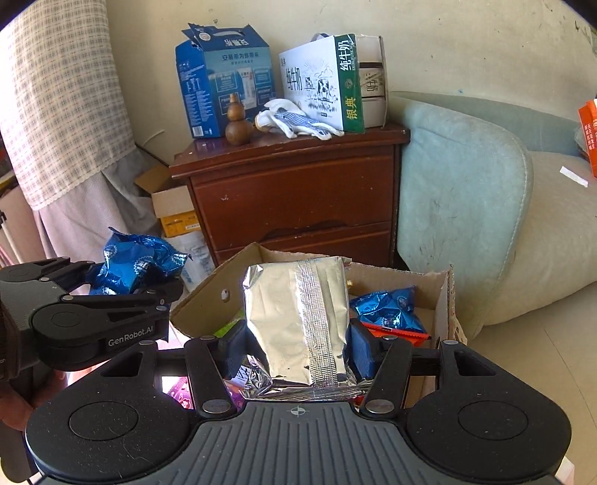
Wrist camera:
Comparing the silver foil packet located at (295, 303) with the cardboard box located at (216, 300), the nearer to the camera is the silver foil packet.
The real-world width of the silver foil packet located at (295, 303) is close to 4.3 cm.
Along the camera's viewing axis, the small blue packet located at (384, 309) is 29.1 cm out.
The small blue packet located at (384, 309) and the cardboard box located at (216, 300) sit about 21.0 cm from each other.
